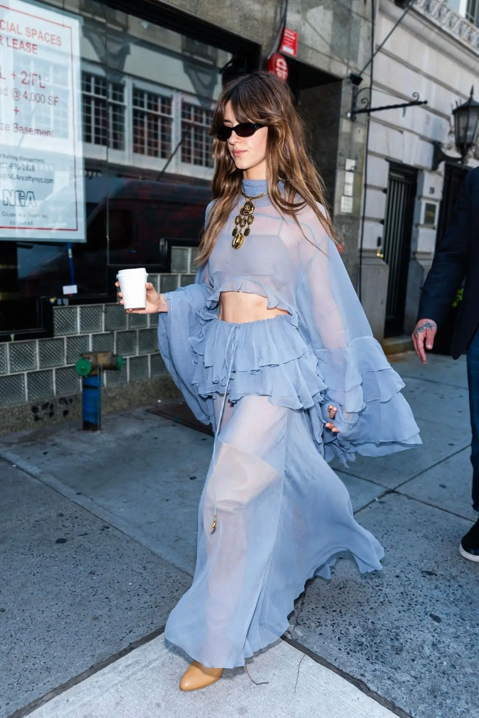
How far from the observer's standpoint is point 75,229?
4.91m

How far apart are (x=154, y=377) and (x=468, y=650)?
12.8ft

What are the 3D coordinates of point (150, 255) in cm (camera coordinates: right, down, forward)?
(-84, -97, 557)

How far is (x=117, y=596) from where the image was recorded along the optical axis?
2.65m

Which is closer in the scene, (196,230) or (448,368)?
(196,230)

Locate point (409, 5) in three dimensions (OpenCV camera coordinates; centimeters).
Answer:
(229, -476, 794)

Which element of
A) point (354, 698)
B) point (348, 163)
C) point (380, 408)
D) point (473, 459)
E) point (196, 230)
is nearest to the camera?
point (354, 698)

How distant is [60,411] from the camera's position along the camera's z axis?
16.3 feet

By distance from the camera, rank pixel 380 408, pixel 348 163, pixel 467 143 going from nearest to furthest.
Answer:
pixel 380 408 → pixel 348 163 → pixel 467 143

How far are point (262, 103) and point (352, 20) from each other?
6.25 meters

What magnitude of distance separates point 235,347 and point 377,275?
655 cm

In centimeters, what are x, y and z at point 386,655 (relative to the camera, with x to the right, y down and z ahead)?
(58, 118, 234)

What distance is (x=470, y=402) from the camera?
3.08 m

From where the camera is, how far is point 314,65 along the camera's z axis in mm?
6840

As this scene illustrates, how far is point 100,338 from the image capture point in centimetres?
521

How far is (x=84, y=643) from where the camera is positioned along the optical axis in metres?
2.34

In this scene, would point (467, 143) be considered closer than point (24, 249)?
No

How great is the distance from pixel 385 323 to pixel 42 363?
6201mm

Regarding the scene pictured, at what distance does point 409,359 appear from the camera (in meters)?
8.66

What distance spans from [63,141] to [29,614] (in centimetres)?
366

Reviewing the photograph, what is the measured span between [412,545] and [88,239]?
352 cm

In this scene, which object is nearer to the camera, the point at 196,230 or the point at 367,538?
the point at 367,538

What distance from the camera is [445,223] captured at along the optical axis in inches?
421
